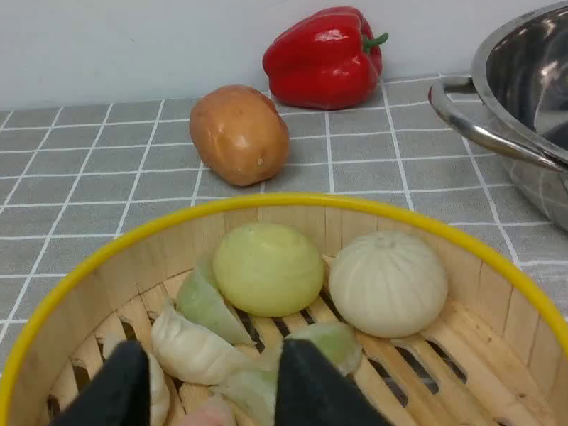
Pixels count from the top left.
Query: Ignore everything else; how wide is the red pepper near x=320, y=55?
Result: 0.086 m
Query: Which is farther away in this picture, the red pepper near x=320, y=55 or the steamer near x=168, y=247?
Result: the red pepper
